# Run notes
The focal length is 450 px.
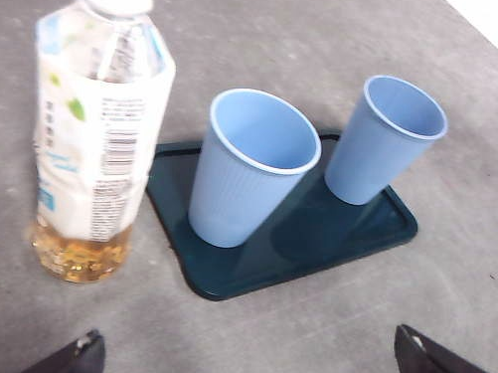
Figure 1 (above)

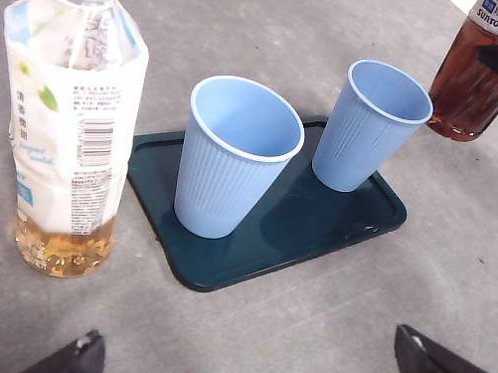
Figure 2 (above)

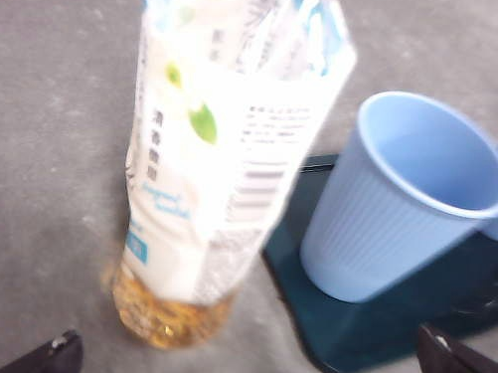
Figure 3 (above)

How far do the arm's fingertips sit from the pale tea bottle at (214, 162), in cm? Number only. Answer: 5.3
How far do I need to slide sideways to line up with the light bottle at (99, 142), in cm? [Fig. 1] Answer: left: 7.5
